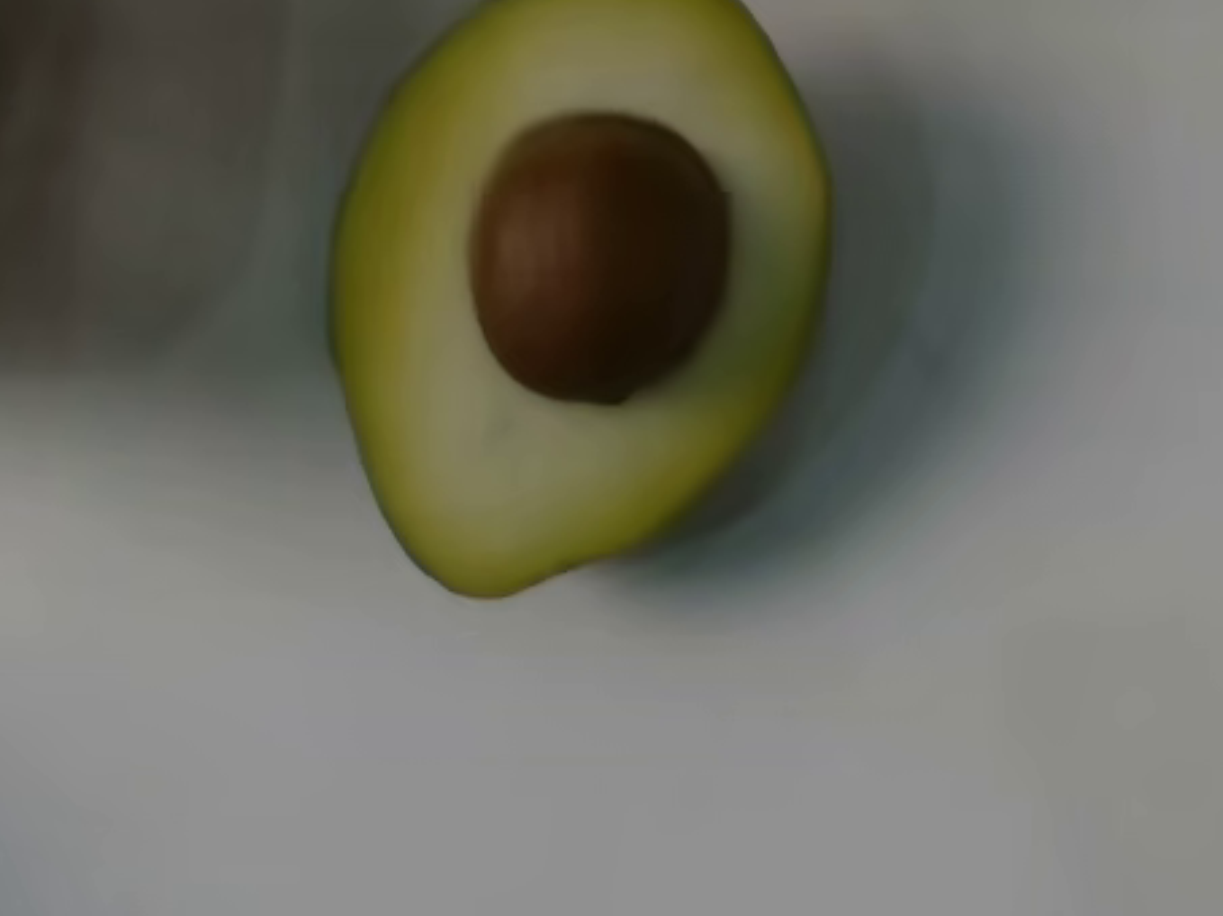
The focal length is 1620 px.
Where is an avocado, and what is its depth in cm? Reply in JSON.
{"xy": [579, 271], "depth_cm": 20.4}
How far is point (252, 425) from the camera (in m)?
0.26
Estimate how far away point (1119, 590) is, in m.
0.25
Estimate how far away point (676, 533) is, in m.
0.26
